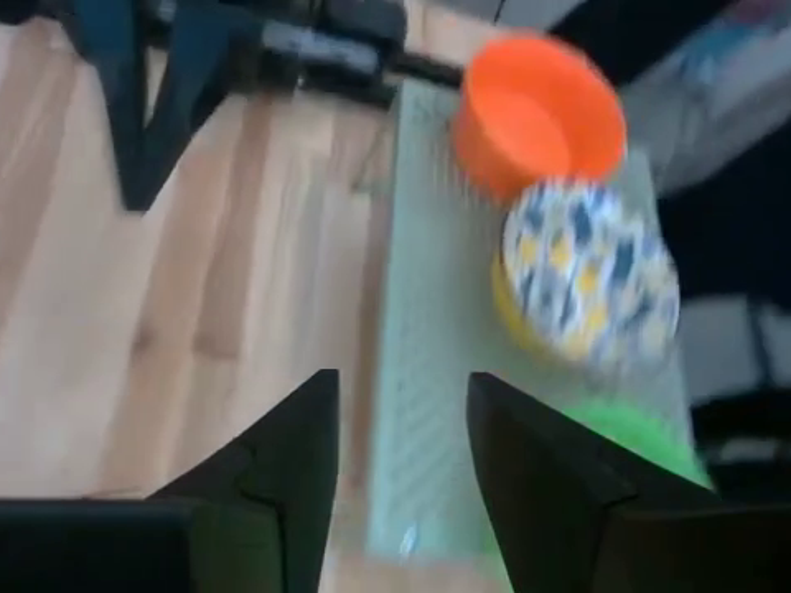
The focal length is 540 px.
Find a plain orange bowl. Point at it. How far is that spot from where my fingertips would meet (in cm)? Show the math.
Where the fingertips would meet: at (412, 392), depth ≈ 10.9 cm
Plain orange bowl: at (539, 122), depth ≈ 38.5 cm
Ahead = object depth − fingertip depth = 38.5 − 10.9 = 27.6 cm
Right of the fingertips ≈ 11.9 cm
Down from the fingertips ≈ -14.8 cm
Straight-line distance = √(ahead² + right² + down²) = √(27.6² + 11.9² + (-14.8)²) = 33.5 cm
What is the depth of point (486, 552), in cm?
28.2
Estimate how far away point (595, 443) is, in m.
0.074
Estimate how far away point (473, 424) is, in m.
0.100
